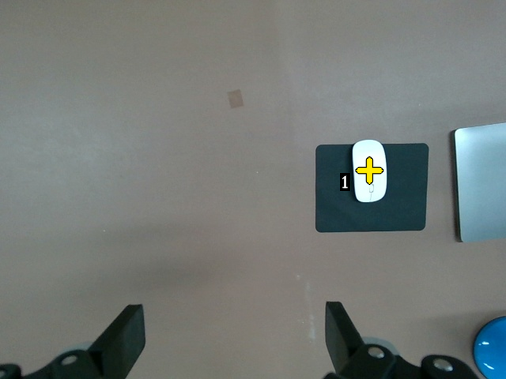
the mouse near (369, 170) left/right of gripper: Right.
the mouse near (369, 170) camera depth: 0.542 m.
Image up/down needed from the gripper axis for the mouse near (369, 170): Up.
